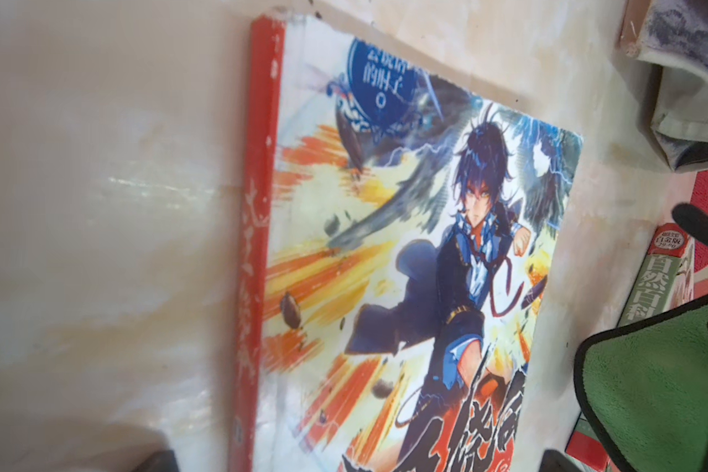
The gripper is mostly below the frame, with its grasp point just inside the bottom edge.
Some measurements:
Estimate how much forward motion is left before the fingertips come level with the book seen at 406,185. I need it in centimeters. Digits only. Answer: 4.7
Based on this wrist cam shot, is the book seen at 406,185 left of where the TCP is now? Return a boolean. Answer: false
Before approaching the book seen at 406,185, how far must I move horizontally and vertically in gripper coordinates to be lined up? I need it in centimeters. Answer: 1.5 right; 5.5 up
